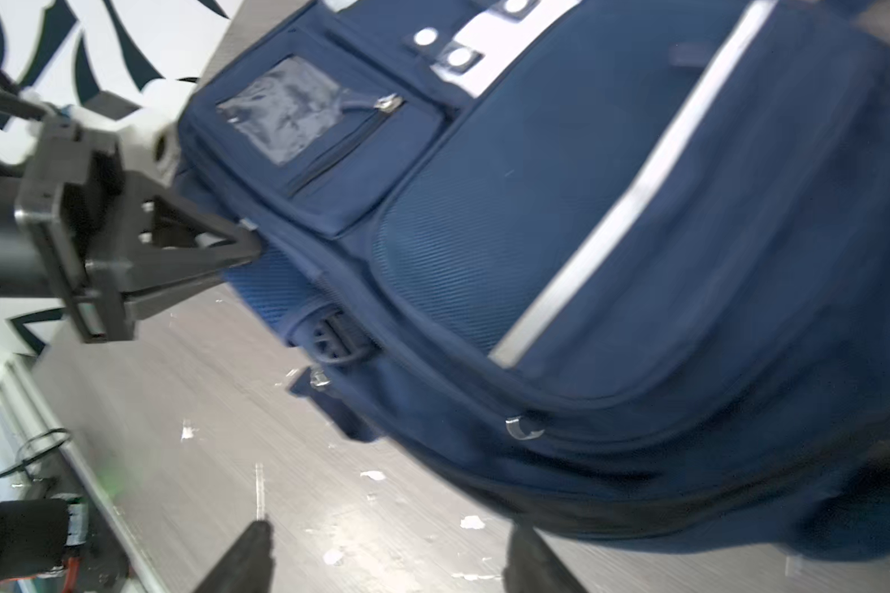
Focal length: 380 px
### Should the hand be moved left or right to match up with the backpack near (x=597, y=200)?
right

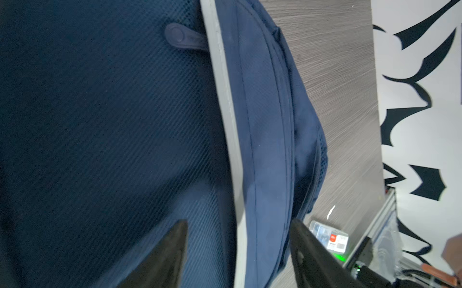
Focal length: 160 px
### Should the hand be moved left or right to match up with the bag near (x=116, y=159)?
left

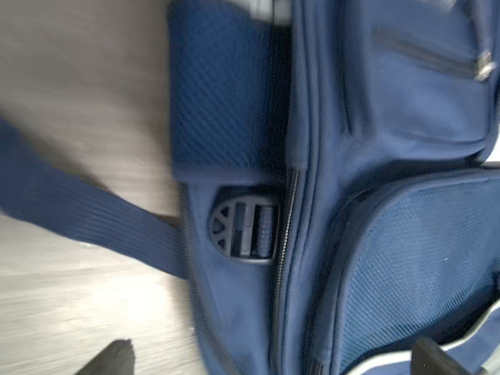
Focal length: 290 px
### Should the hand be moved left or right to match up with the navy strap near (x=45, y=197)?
left

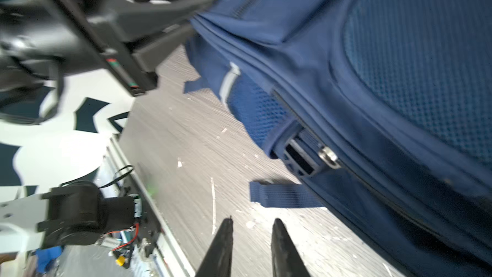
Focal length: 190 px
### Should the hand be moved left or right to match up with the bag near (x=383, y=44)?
right

